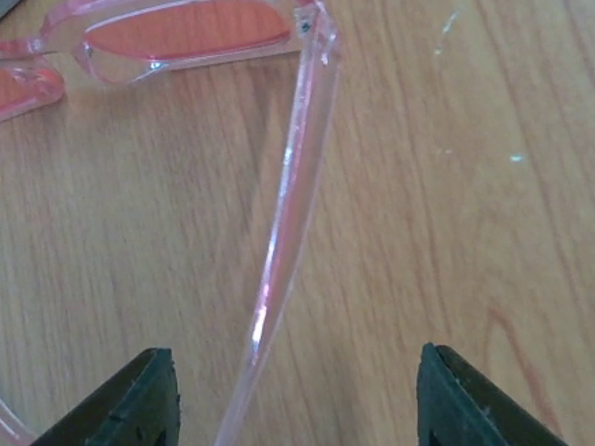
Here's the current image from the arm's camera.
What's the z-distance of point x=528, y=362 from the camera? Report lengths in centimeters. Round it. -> 13
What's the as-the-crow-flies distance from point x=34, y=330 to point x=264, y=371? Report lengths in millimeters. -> 79
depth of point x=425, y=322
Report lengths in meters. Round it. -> 0.13
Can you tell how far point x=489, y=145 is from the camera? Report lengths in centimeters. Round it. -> 13
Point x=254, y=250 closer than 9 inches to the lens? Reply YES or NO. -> YES
